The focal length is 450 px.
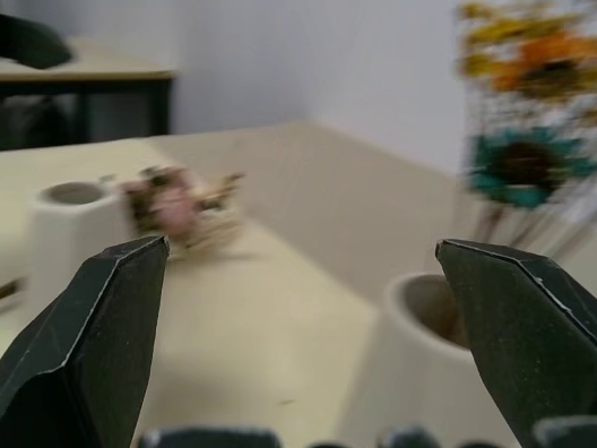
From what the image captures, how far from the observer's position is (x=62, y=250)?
198mm

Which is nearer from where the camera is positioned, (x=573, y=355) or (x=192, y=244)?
(x=573, y=355)

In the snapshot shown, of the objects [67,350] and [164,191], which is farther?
[164,191]

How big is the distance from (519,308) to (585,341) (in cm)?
1.3

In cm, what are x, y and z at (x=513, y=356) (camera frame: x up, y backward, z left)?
(-2.3, -8.1, -3.7)

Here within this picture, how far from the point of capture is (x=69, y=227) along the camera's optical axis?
0.644 feet

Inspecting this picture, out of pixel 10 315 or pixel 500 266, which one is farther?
pixel 10 315

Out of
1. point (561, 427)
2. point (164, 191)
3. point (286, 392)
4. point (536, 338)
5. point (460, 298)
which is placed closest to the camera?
point (561, 427)

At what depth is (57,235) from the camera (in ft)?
0.645

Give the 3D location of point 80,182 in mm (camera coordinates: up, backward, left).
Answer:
(22, -225, 114)

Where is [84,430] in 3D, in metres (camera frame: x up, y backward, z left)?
(-0.029, -0.061, 0.030)

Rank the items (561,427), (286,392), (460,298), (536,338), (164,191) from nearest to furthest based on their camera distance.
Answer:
(561,427)
(536,338)
(460,298)
(286,392)
(164,191)

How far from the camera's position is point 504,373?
8.4cm

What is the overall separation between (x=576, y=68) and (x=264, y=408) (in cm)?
24.5

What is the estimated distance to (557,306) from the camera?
0.231ft

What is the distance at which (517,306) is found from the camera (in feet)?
0.259

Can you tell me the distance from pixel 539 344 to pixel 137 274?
0.225 feet

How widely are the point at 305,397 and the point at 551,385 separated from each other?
9.62 inches

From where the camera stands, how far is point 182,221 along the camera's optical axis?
0.407 meters

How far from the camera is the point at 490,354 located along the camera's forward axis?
8.8 cm

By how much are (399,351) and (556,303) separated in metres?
0.101

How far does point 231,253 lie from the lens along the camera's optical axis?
45.4cm
